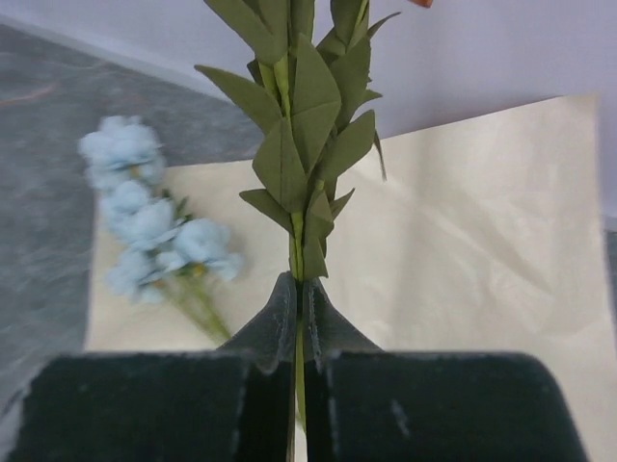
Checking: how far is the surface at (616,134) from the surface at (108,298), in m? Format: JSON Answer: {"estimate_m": 0.543}
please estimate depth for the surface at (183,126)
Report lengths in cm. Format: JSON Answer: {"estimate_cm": 45.9}
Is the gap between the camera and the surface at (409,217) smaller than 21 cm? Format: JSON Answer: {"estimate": false}
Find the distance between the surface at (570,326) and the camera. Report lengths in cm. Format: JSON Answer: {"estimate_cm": 40.3}
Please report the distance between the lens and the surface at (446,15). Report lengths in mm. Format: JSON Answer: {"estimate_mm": 330}
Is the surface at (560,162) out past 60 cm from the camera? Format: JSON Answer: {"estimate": false}
